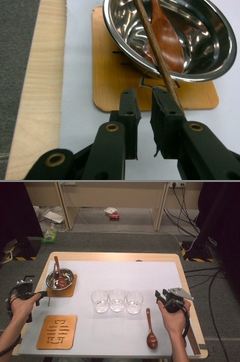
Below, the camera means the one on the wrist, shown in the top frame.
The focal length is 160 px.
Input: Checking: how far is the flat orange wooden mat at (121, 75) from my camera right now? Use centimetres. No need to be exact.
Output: 17 centimetres.
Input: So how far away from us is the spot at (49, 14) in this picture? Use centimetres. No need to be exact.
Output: 22 centimetres.
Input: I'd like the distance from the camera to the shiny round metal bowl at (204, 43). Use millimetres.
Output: 179 millimetres.
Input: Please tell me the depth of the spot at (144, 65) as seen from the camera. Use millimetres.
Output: 123 millimetres.
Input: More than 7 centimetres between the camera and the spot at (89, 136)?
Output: Yes.
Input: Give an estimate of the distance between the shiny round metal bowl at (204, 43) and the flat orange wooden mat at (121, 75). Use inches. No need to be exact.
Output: 4 inches.
